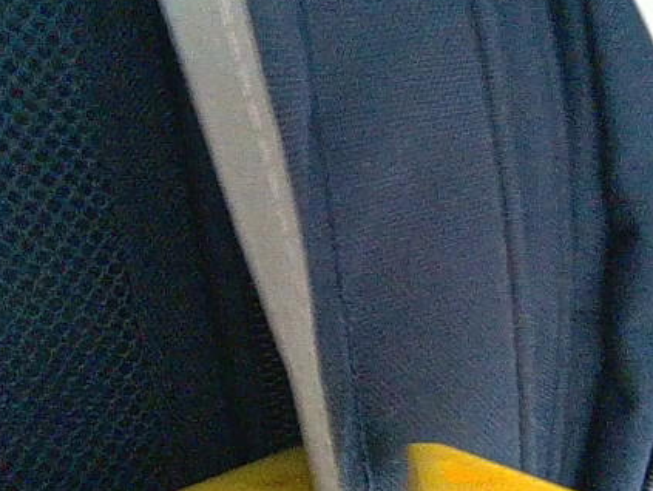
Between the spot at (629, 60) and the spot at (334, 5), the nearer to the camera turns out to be the spot at (334, 5).
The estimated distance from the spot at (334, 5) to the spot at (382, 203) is 3cm.
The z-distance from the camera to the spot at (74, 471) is 9cm.
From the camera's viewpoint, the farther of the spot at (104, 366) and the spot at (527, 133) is the spot at (527, 133).
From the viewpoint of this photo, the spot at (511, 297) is 12cm away.
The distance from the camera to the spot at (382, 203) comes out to 10cm.
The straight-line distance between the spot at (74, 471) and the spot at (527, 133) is 10cm.
